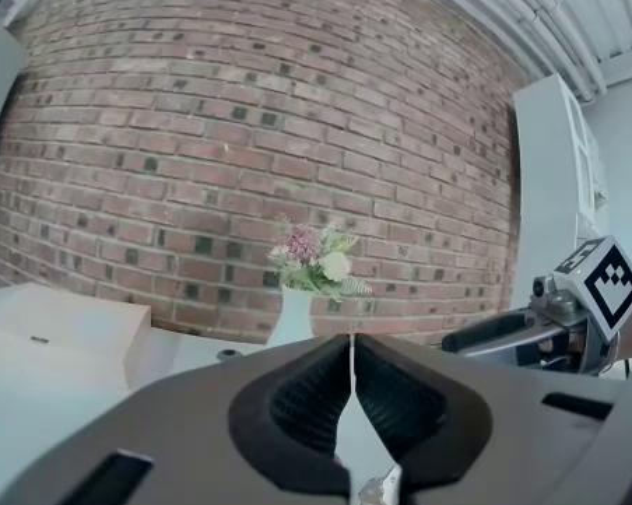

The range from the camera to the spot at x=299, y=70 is 50.6cm.
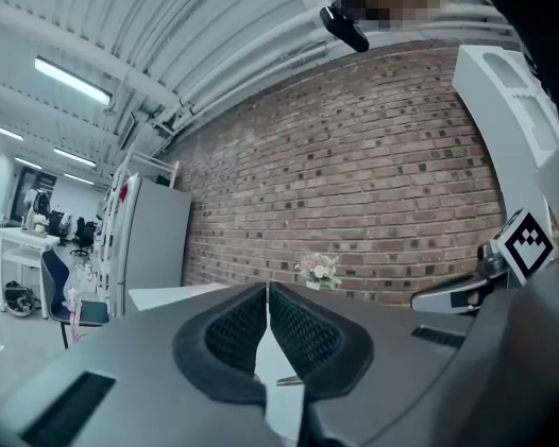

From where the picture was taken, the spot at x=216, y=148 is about 147.5cm away.
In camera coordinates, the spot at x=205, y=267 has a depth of 125.3cm.
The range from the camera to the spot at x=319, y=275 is 56.9cm.
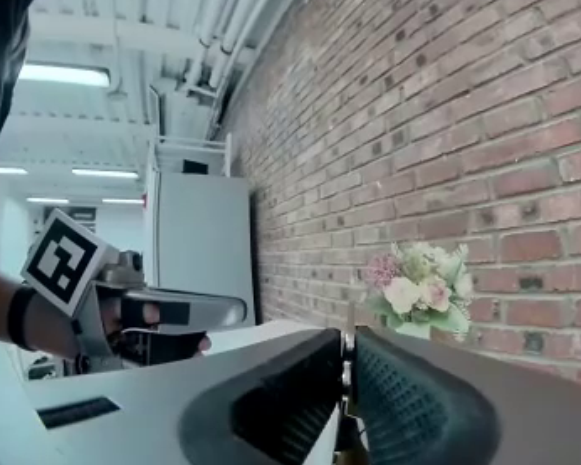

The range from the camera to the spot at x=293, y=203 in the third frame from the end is 54.5cm.
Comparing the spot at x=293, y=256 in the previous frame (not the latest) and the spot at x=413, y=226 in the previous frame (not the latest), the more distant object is the spot at x=293, y=256 in the previous frame (not the latest).
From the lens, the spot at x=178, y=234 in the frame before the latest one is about 129.1cm away.
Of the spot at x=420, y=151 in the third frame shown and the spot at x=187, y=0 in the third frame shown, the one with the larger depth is the spot at x=187, y=0 in the third frame shown.
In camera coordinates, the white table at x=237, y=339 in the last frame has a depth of 78.1cm.
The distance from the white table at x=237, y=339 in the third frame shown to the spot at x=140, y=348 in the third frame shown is 59.6cm.
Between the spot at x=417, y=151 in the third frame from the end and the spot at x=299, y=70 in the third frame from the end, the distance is 45.7cm.
